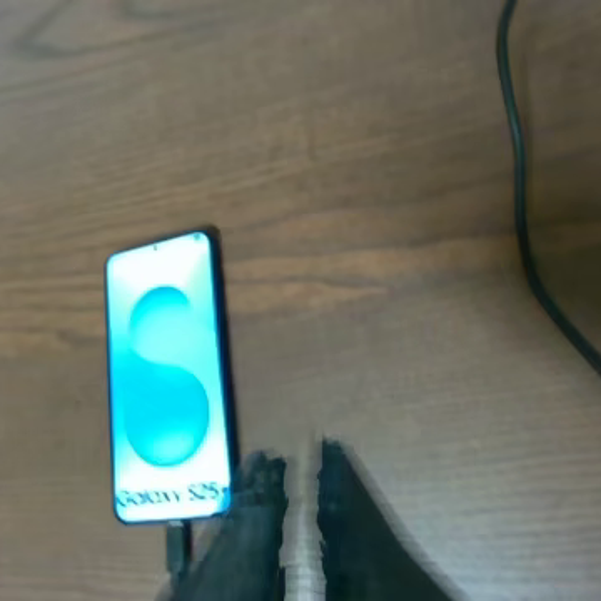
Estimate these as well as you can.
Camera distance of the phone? 0.313 m
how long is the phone 0.158 m
